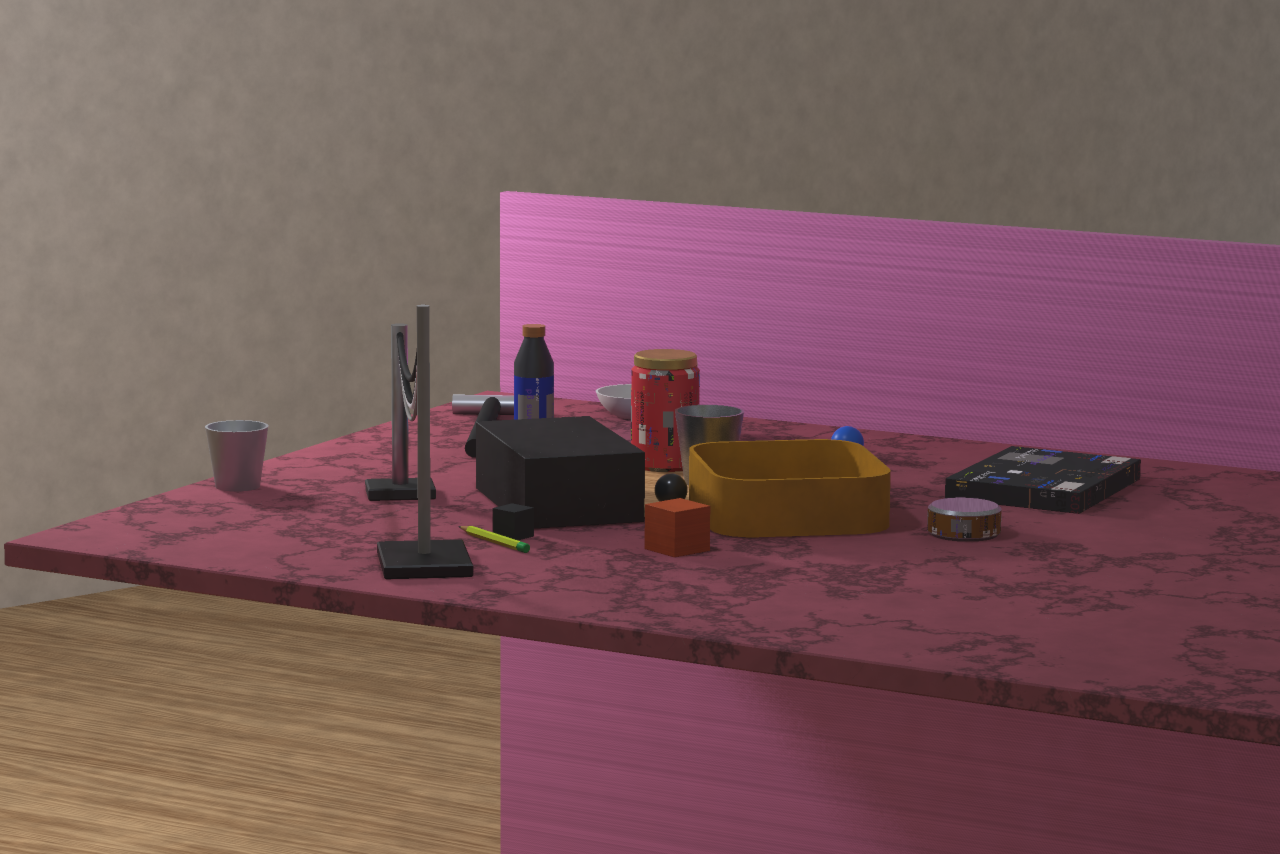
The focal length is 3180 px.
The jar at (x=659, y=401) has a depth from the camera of 400 cm.
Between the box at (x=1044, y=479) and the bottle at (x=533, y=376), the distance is 70 cm.
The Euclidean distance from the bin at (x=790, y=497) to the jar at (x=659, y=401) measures 38 cm.
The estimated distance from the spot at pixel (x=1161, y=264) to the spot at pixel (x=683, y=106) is 341 cm.
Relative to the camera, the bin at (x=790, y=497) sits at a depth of 366 cm.
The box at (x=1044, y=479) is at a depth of 387 cm.
